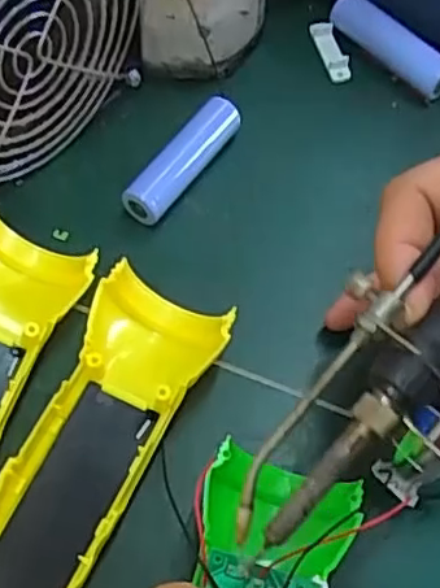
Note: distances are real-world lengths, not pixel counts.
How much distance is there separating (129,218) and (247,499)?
0.151 m

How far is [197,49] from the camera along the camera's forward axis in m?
0.351

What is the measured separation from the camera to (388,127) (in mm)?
362

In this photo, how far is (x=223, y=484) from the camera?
0.864ft

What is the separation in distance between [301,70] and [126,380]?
185 millimetres

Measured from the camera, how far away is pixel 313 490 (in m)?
0.221

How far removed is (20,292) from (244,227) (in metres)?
0.099

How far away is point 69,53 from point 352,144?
0.132 metres

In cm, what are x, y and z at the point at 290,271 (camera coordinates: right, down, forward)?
(2.9, -0.9, 32.1)

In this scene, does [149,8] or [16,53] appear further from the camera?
[149,8]

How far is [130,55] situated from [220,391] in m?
0.164

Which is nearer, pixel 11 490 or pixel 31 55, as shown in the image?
pixel 11 490

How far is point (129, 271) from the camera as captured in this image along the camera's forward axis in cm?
29.1

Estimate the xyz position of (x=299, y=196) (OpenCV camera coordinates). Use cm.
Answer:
(3.5, -4.2, 34.3)

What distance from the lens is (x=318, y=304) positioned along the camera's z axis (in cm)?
31.3

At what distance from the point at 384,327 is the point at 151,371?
100 mm

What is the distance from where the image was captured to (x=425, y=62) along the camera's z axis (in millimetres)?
368

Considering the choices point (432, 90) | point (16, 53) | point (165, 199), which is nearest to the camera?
point (16, 53)

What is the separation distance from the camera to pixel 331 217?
33.8 cm

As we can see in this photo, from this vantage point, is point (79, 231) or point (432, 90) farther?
point (432, 90)

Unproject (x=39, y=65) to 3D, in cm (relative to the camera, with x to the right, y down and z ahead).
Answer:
(-7.0, -8.7, 29.8)

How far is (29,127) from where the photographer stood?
31.9cm

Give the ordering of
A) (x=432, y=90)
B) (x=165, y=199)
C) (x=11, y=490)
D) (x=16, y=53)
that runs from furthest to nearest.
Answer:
(x=432, y=90)
(x=165, y=199)
(x=16, y=53)
(x=11, y=490)
